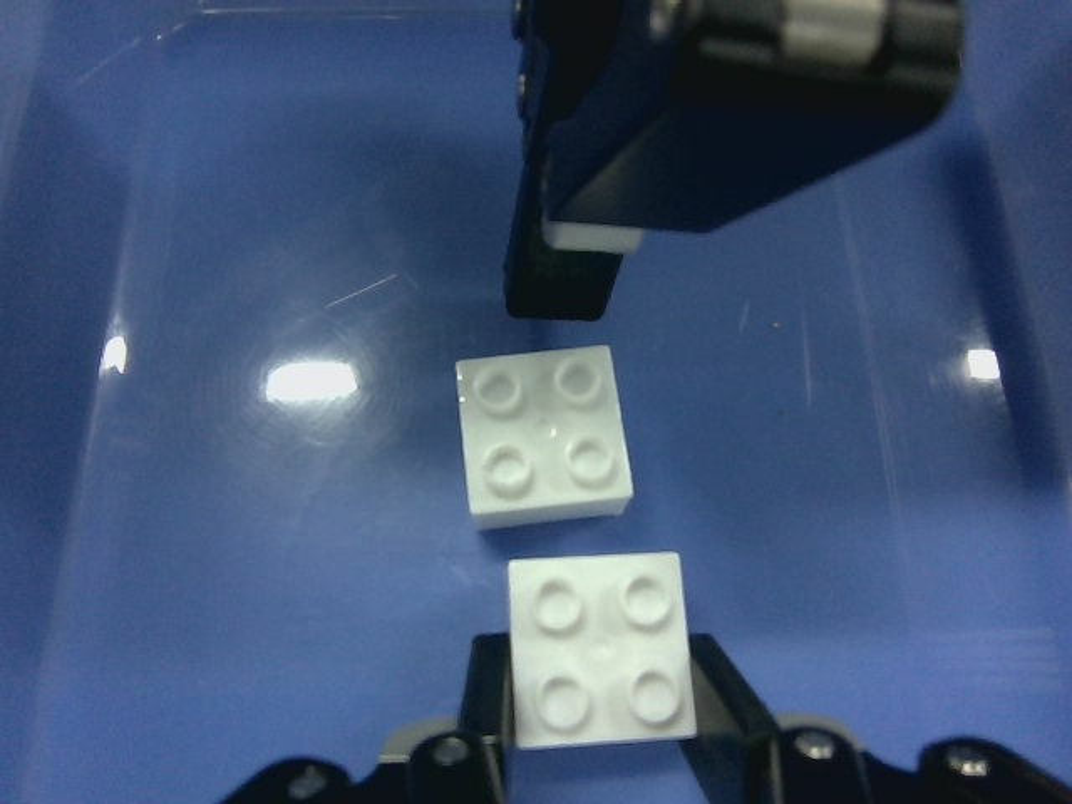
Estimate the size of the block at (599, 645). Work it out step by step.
Physical size ~ 3.0 cm
Opposite edges: (594, 556), (606, 740)
Apparent size = sqrt((606 - 594)**2 + (740 - 556)**2) = 184 px
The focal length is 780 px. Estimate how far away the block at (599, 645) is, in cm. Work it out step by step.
Depth = focal length * physical size / apparent size = 780 * 3.0 / 184 = 12.7 cm
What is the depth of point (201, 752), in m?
0.152
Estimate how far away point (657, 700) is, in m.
0.131
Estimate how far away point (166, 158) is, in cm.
19.5
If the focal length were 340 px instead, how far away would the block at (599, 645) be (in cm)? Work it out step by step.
Depth = focal length * physical size / apparent size = 340 * 3.0 / 184 = 5.5 cm
